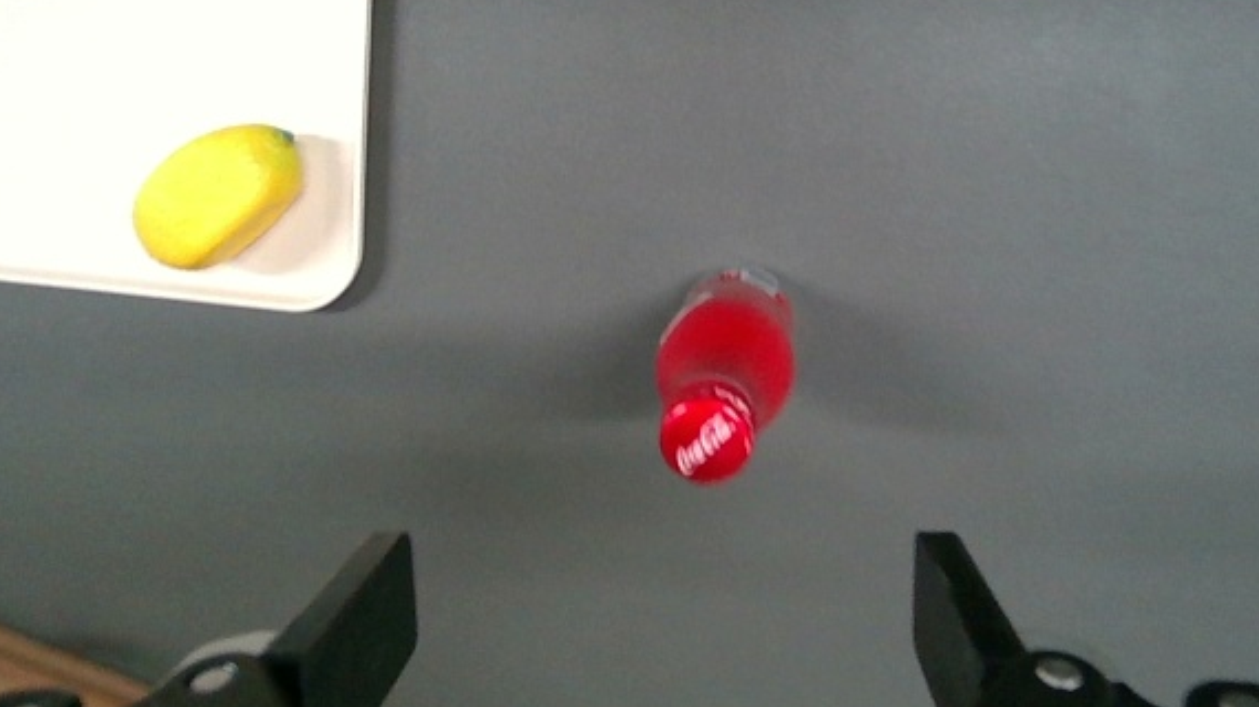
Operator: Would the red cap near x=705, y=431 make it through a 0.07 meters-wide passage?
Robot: Yes
